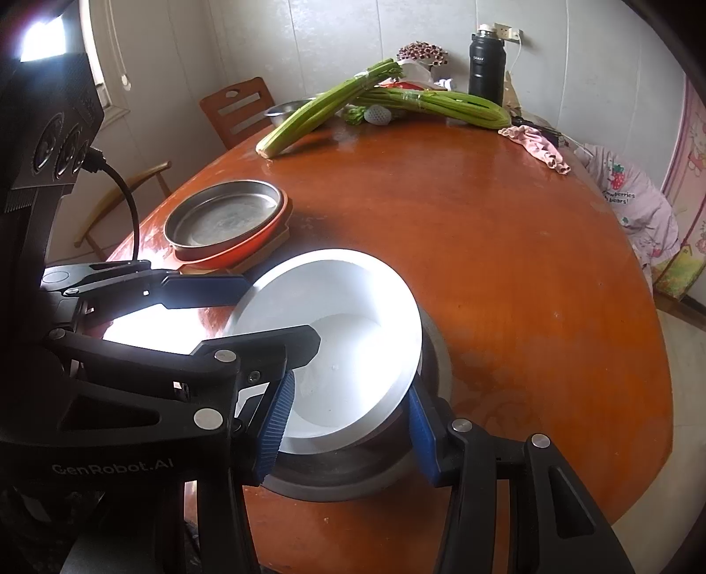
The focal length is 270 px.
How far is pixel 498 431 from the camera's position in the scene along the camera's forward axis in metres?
0.151

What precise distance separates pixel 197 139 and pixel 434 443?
1.521m

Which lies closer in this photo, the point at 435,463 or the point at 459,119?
the point at 435,463

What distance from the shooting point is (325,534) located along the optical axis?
12.3 centimetres

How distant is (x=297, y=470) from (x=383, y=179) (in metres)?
0.362

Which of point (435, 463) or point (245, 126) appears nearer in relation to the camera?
point (435, 463)

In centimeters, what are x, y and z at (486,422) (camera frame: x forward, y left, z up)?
(15.7, -9.5, -8.3)

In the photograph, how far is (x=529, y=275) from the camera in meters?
0.230

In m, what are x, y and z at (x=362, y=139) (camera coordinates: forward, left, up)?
(0.467, -0.029, 0.318)

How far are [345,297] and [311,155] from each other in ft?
1.286

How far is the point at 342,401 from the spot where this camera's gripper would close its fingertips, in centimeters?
1.5

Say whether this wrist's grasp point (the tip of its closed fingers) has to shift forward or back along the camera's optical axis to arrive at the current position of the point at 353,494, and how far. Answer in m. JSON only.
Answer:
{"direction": "back", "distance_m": 0.023}

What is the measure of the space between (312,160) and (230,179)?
15.7 centimetres

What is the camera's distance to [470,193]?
32.3 centimetres

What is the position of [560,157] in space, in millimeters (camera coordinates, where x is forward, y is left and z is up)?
(370, -434, 294)

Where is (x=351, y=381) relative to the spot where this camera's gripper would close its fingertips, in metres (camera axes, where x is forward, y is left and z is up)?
(0.010, 0.000, -0.005)

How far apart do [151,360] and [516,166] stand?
1.795 ft

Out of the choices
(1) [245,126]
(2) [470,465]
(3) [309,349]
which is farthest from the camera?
(1) [245,126]

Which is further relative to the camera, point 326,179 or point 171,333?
point 326,179

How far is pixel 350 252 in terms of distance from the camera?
0.485 feet

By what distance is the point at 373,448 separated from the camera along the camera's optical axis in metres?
0.122

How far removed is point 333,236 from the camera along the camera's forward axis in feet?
0.942

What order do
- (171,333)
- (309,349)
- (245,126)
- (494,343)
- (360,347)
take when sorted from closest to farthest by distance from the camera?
(309,349) → (360,347) → (494,343) → (171,333) → (245,126)

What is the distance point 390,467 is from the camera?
0.113 metres

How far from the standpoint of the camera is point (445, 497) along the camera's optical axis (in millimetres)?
130

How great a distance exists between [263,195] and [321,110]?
0.287 meters

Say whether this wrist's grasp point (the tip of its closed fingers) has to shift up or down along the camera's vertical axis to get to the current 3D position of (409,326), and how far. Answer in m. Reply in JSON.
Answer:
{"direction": "up", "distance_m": 0.026}
